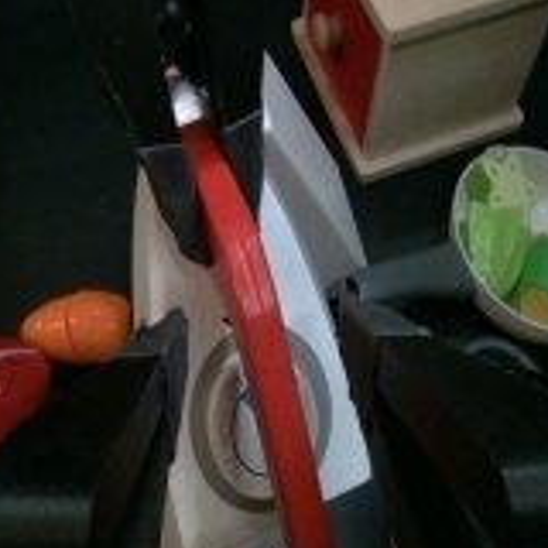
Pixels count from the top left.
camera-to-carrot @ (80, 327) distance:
35.1 cm
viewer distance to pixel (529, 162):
44.6 cm
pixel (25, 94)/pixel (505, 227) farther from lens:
pixel (25, 94)
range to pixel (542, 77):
54.0 cm
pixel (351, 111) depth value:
46.7 cm
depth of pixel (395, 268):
38.1 cm
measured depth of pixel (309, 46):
52.7 cm
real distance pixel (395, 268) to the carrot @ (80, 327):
21.7 cm
